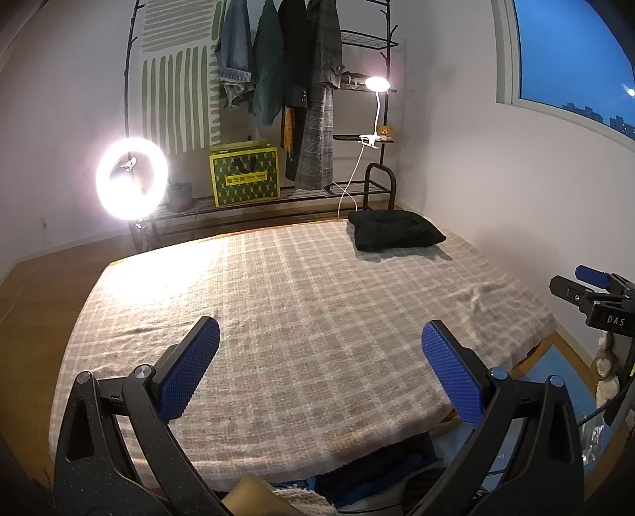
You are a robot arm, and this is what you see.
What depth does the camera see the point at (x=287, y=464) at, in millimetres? It's roughly 204 mm from the lens.
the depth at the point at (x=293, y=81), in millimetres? I'd estimate 761 mm.
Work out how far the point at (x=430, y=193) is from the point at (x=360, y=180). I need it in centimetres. Approximately 45.6 cm.
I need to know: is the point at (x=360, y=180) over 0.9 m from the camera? Yes
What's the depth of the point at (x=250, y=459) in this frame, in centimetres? Around 20.7 cm.
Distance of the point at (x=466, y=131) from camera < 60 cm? No
